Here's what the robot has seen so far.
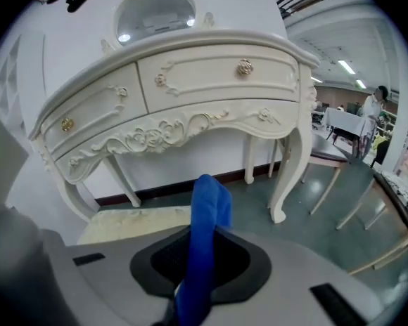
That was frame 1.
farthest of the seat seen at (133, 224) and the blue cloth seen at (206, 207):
seat
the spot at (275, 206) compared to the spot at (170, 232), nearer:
spot at (170, 232)
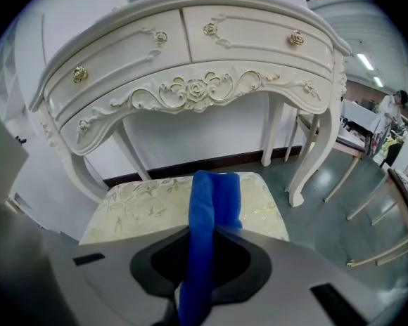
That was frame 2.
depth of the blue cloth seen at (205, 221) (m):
0.091
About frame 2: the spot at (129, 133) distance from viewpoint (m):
0.600
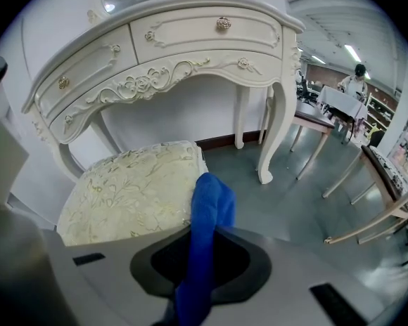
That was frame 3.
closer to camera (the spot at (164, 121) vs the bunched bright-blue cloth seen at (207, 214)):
bunched bright-blue cloth seen at (207, 214)
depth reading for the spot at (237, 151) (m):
0.851
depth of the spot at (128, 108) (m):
0.563
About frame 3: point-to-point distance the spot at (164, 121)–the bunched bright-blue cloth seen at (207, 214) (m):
0.731
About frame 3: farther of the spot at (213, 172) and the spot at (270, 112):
spot at (213, 172)
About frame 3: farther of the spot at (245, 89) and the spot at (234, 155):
spot at (234, 155)
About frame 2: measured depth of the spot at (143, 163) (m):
0.755
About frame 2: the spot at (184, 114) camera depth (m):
0.588
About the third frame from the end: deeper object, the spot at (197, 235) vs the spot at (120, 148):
spot at (120, 148)
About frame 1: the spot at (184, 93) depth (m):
0.191
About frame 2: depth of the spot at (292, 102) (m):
0.184
